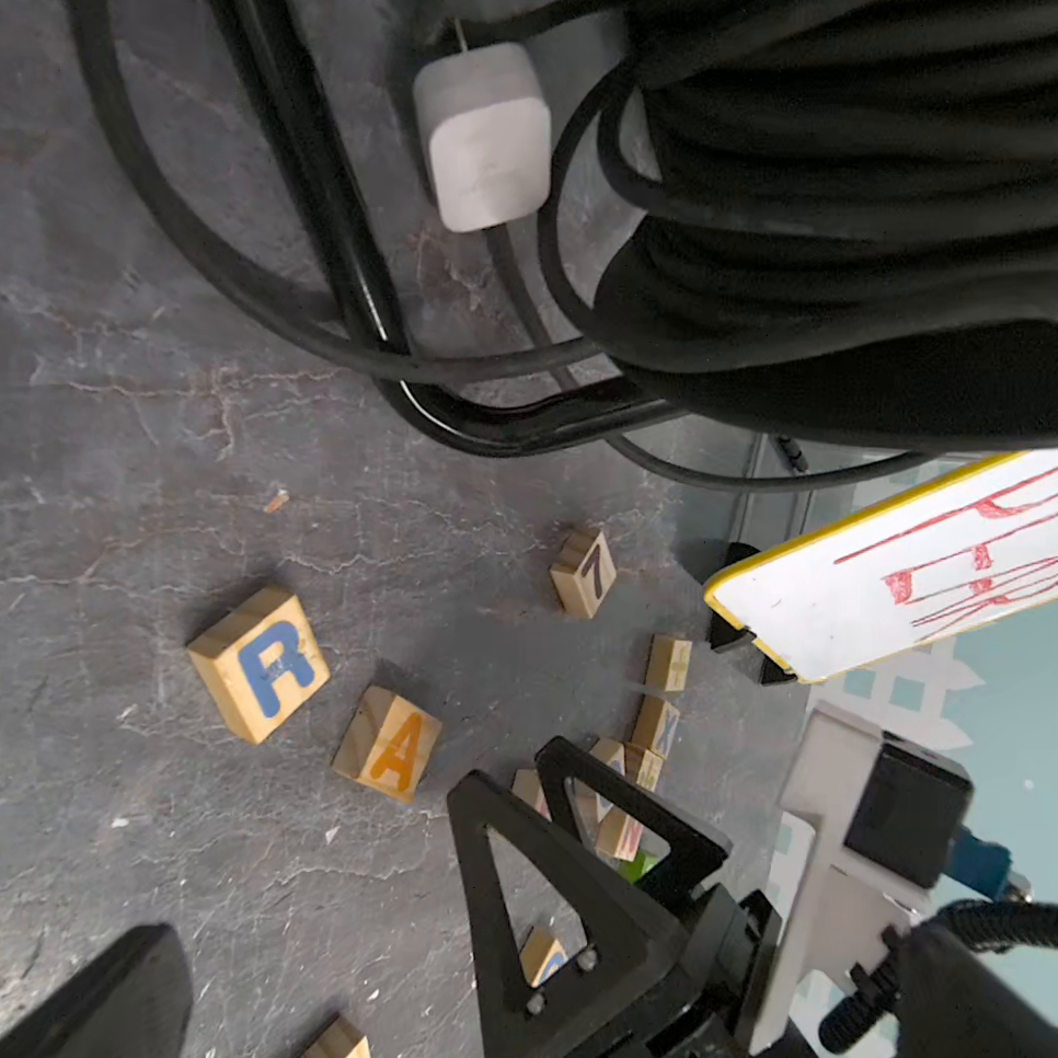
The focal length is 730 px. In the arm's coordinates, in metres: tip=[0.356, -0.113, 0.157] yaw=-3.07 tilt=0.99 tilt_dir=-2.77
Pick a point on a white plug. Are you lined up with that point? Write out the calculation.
White plug: at (485, 121)
Spot straight below the gripper: (43, 711)
Error right in the picture ≈ 0.113 m
Error up in the picture ≈ 0.138 m
Picture right, in the arm's axes = (cos(yaw), sin(yaw)) = (cos(-3.07), sin(-3.07)) = (-0.997, -0.072)
Picture up, in the arm's axes = (-sin(yaw), cos(yaw)) = (0.072, -0.997)
Move = error right · picture right + error up · picture up = 0.113 · (-0.997, -0.072) + 0.138 · (0.072, -0.997) = (-0.103, -0.146) m
Target = tip + move = (0.356, -0.113) + (-0.103, -0.146) = (0.253, -0.259) m
Distance to move = √((-0.103)² + (-0.146)²) = 0.179 m
Lined up (within 0.02 m)? 0.179 ≥ 0.02, so no
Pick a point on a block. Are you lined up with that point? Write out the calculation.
Block: at (259, 664)
Spot straight below the gripper: (43, 711)
Error right in the picture ≈ 0.048 m
Error up in the picture ≈ 0.000 m
Picture right, in the arm's axes = (cos(yaw), sin(yaw)) = (cos(-3.07), sin(-3.07)) = (-0.997, -0.072)
Picture up, in the arm's axes = (-sin(yaw), cos(yaw)) = (0.072, -0.997)
Move = error right · picture right + error up · picture up = 0.048 · (-0.997, -0.072) + 0.000 · (0.072, -0.997) = (-0.048, -0.003) m
Target = tip + move = (0.356, -0.113) + (-0.048, -0.003) = (0.308, -0.116) m
Distance to move = √((-0.048)² + (-0.003)²) = 0.048 m
Lined up (within 0.02 m)? 0.048 ≥ 0.02, so no
